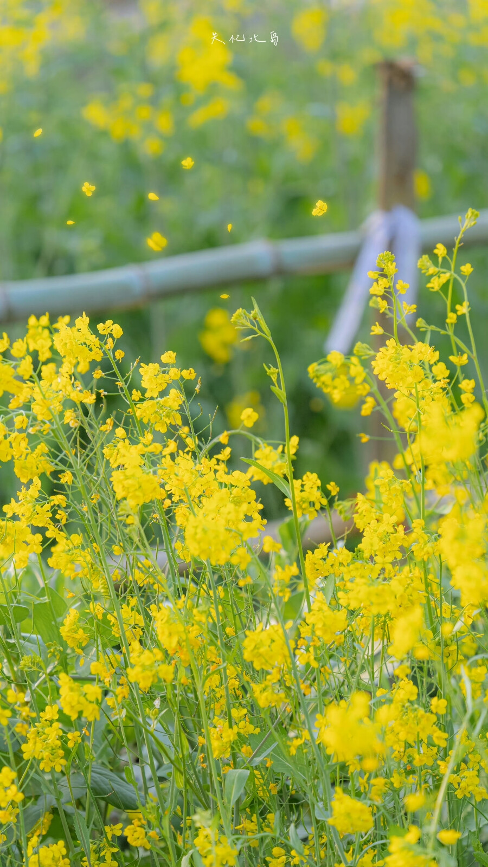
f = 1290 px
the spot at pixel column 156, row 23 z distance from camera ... 2.52 m
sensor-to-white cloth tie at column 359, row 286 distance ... 1.73 m
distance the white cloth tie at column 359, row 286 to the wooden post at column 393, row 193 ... 0.20 m
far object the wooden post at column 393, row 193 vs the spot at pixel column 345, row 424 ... the spot at pixel column 345, row 424
